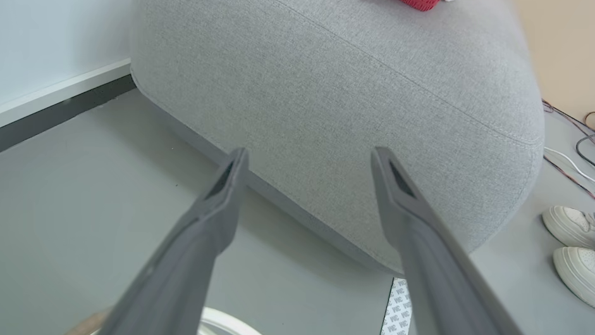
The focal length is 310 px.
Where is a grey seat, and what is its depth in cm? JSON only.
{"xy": [312, 66], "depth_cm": 31.7}
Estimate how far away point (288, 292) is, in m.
0.410
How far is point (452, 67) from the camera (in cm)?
31.8
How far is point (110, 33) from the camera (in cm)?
47.5
